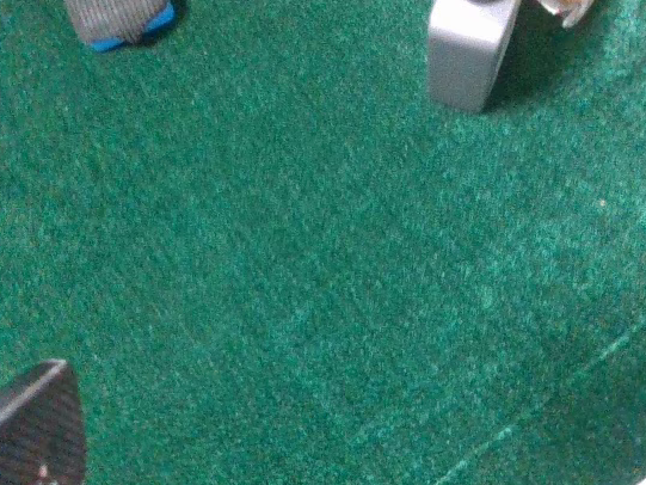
How far back from the lens is the surface at column 297, row 417? Give it in inches. Reply in plain English. Around 15.9 in.
distance from camera to the surface at column 420, row 223? Give it in inches. Reply in plain English. Close to 16.1 in.
How far into the scene is the surface at column 388, row 186, counting from the camera? Give it in inches. Reply in plain English. Looks like 16.3 in.
Let me check the distance from the surface at column 388, row 186 to the surface at column 554, row 231. Give it in inches. Reply in plain English. They're about 3.7 in apart.
Checking: how far is the surface at column 554, row 231 from my camera right now? Give it in inches. Reply in plain English. The depth is 15.7 in.
In this image, is the surface at column 450, row 111 over 8 in away from the camera? Yes
For this image, determine the depth of the surface at column 56, row 241. Give it in inches. Reply in plain English. Maybe 17.1 in.
quick q: the surface at column 196, row 284 under 37 in from the cam? Yes
